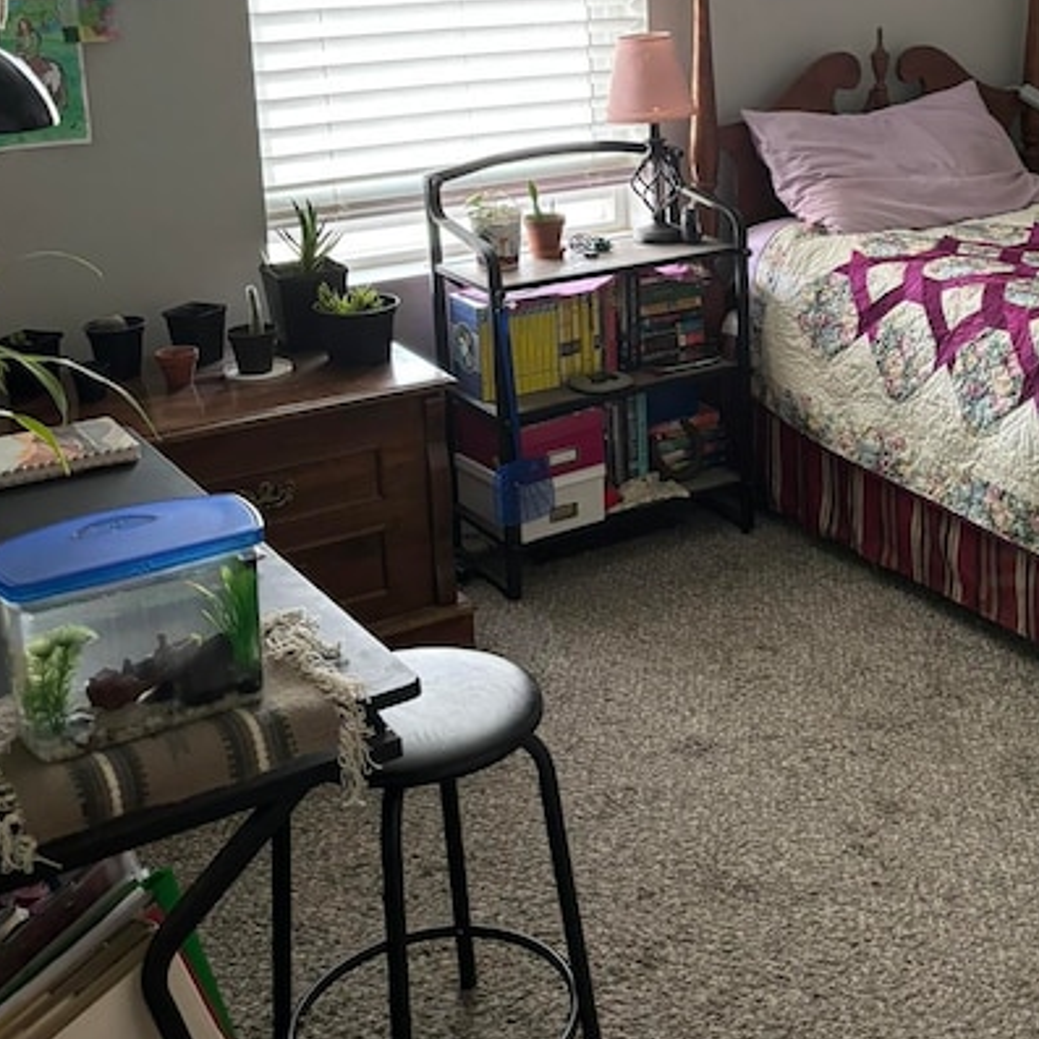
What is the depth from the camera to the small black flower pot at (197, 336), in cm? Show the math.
Edges: (198, 300), (199, 371)
Physical span parallel to the image plane ≈ 14.2 cm
Span in pixels = √((199 - 198)² + (371 - 300)²) = 71 px
Focal length ≈ 1640 px
Distance from the camera = focal length × physical span / span in pixels = 1640 × 14.2 / 71 = 328.0 cm
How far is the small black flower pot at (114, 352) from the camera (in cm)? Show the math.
Edges: (127, 316), (127, 389)
Physical span parallel to the image plane ≈ 14.0 cm
Span in pixels = 389 - 316 = 73 px
Distance from the camera = focal length × physical span / span in pixels = 1640 × 14.0 / 73 = 314.5 cm
